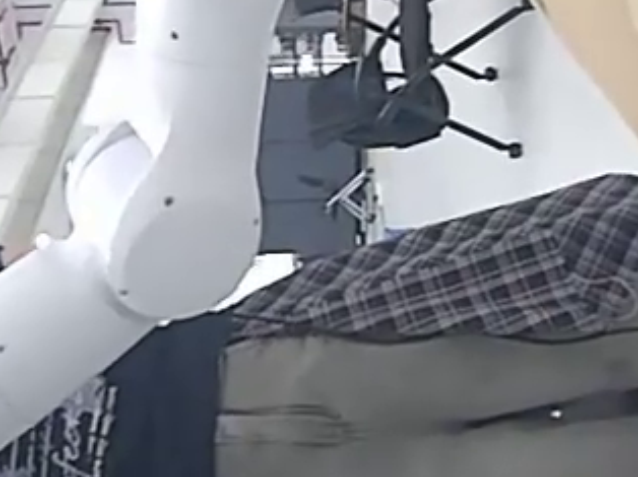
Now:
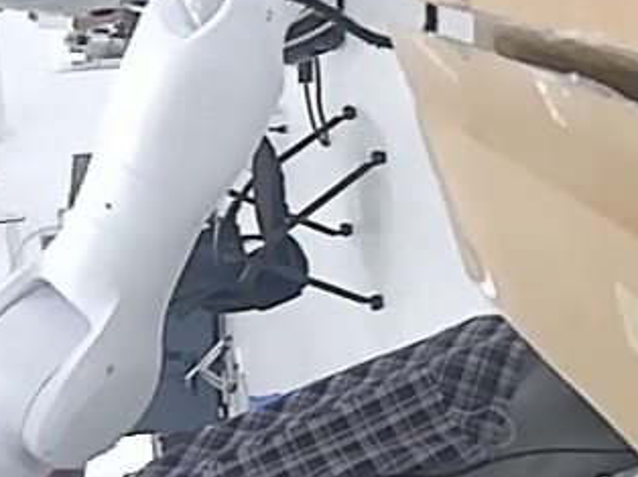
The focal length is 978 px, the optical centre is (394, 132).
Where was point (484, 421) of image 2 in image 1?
[605, 291]
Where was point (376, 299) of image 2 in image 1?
[515, 146]
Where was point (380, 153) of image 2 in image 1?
out of view
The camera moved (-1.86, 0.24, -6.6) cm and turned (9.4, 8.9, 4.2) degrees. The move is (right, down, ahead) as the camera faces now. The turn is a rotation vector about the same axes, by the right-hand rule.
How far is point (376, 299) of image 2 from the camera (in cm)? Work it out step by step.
In image 1: (515, 146)
Lens distortion: small
With the camera's turn undone = (515, 146) rotated by (-9.4, -8.9, -4.2) degrees = (370, 304)
Shift in x = 370 - 376 = -6 px, too small to triangulate
Estimated depth: about 323.3 cm
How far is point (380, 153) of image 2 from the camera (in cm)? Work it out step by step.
In image 1: out of view, so can't triangulate
Estimated depth: about 324.0 cm
